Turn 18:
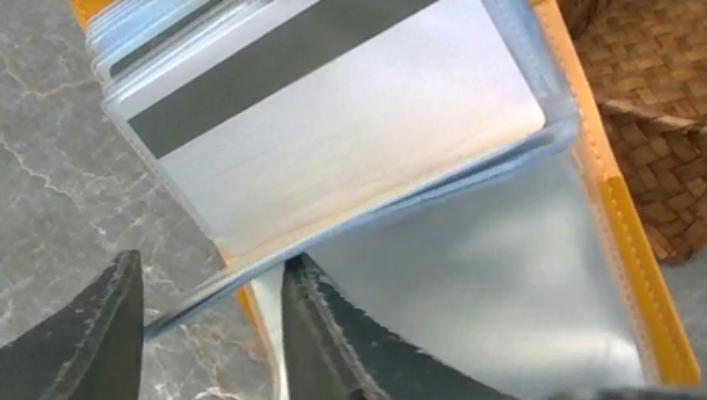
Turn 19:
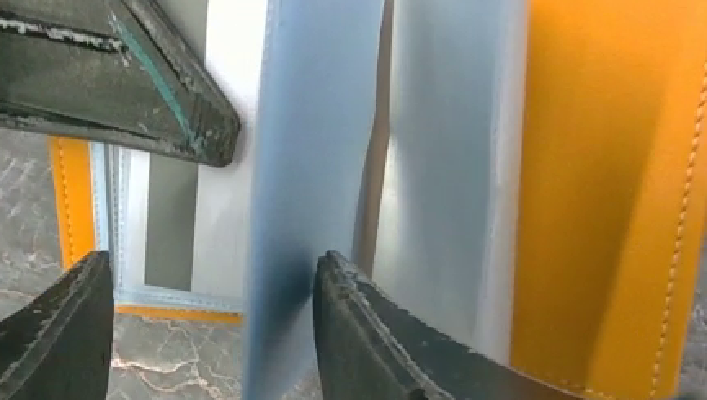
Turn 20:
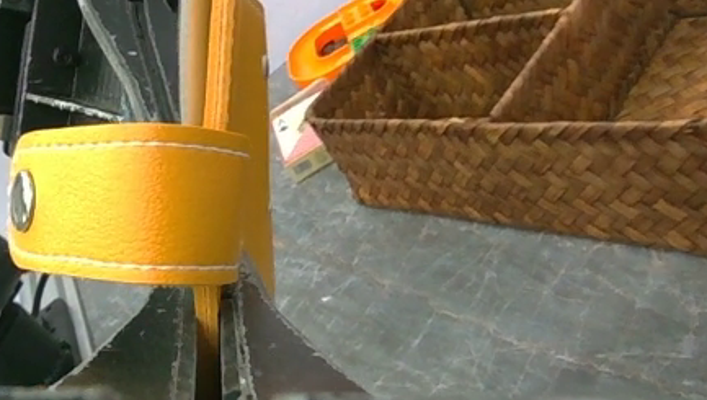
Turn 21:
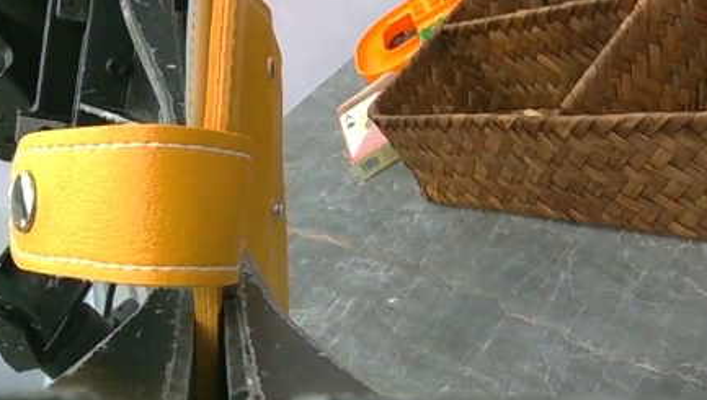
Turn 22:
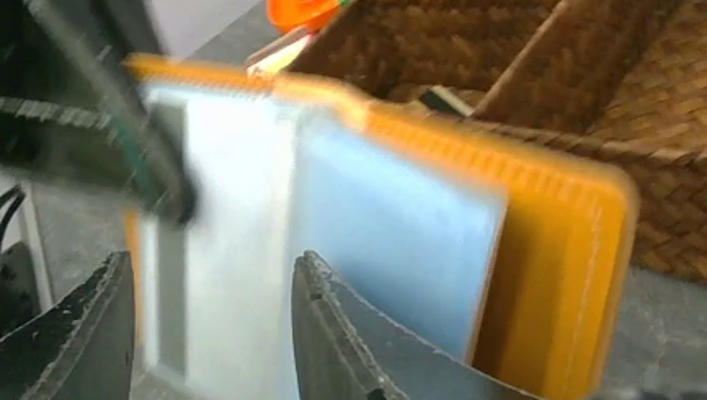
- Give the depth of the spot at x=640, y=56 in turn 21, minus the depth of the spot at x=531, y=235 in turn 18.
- 8.7 inches
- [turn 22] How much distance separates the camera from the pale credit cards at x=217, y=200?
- Approximately 7.3 inches
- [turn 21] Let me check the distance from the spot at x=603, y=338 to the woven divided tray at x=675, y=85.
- Approximately 5.7 inches
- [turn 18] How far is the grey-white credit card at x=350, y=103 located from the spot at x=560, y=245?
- Approximately 2.2 inches
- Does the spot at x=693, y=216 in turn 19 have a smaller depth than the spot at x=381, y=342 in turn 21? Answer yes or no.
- Yes
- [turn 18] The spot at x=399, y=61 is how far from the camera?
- Approximately 6.0 inches
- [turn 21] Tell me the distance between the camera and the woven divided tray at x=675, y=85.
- Approximately 16.0 inches
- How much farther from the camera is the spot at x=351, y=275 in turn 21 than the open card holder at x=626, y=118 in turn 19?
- 13.3 inches
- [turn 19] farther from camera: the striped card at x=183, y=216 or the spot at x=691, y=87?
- The striped card at x=183, y=216
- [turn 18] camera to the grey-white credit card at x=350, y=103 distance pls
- Approximately 6.2 inches
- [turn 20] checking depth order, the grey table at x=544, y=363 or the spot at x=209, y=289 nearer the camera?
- The spot at x=209, y=289
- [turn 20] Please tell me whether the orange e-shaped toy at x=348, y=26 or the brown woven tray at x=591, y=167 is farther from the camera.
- The orange e-shaped toy
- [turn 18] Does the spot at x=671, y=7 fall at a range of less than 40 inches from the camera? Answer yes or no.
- Yes
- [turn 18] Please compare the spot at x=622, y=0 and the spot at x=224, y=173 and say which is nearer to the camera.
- The spot at x=224, y=173
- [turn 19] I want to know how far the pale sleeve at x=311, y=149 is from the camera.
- Approximately 5.5 inches
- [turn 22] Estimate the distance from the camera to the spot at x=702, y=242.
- Approximately 12.4 inches
